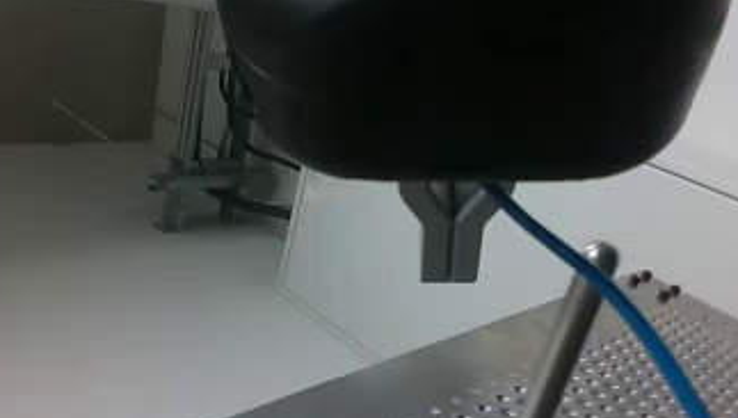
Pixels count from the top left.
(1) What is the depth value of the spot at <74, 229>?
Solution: 1.90 m
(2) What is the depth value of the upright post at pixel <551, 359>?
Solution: 0.23 m
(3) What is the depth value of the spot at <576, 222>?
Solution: 1.23 m
